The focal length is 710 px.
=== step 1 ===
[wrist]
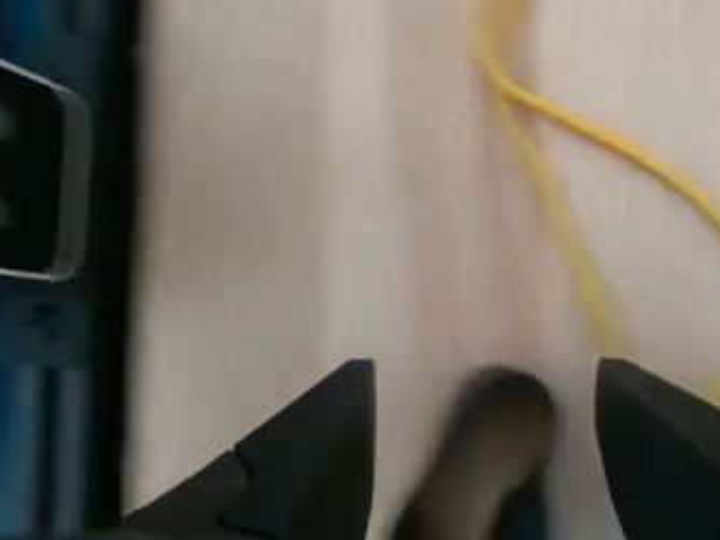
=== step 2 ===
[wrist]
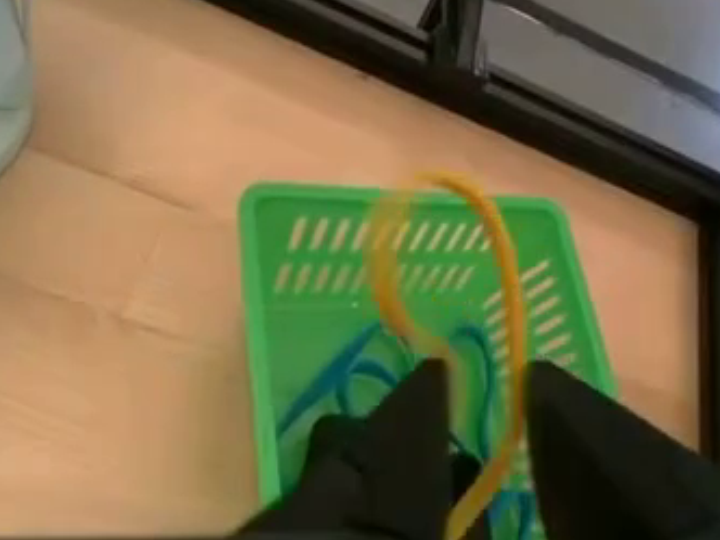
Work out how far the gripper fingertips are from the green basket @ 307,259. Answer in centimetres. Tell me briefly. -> roughly 13.8cm
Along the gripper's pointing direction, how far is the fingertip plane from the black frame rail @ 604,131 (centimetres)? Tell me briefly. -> 24.3cm in the pointing direction.
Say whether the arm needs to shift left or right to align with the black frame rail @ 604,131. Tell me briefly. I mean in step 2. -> Right, that's it.
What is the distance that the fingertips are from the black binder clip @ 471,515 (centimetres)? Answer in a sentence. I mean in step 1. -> It's 3.2cm.
